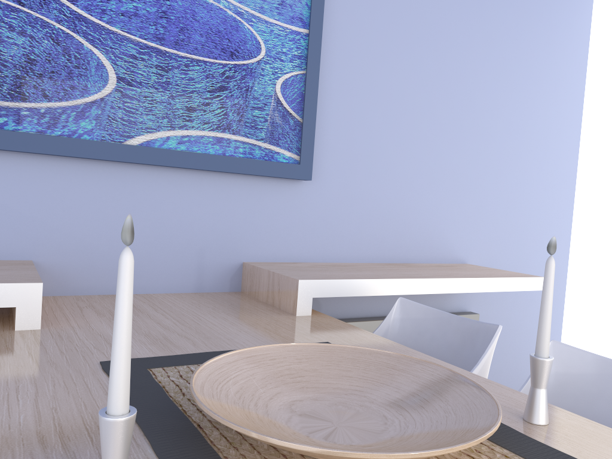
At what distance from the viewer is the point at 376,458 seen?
2.06ft

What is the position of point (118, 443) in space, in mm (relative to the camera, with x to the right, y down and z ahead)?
(-208, 237, 587)

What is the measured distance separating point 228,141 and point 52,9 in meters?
0.71

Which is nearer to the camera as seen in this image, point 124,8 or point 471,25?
point 124,8

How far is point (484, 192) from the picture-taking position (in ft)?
9.33

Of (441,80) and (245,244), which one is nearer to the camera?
(245,244)

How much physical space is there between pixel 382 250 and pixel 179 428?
178cm

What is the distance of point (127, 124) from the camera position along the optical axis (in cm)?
182

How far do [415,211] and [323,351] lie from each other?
1628 mm

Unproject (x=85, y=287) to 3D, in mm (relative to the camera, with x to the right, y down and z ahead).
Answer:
(-773, 202, 1861)

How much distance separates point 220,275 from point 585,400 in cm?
133

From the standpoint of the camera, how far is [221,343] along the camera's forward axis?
1.37 meters

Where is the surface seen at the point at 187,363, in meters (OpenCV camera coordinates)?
(-0.26, 0.30, 1.18)

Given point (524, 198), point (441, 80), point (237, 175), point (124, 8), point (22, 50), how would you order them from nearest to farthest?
point (22, 50) < point (124, 8) < point (237, 175) < point (441, 80) < point (524, 198)

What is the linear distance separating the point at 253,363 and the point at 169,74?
125 centimetres

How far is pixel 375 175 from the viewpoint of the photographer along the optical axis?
8.09ft

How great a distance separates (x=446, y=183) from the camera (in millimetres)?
2698

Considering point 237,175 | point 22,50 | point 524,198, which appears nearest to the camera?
point 22,50

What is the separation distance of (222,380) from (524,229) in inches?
101

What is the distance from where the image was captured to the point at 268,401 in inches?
36.1

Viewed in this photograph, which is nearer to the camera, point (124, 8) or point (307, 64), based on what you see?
point (124, 8)

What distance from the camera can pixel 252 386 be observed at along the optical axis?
0.94 m

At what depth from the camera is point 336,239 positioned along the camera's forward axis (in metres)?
2.38
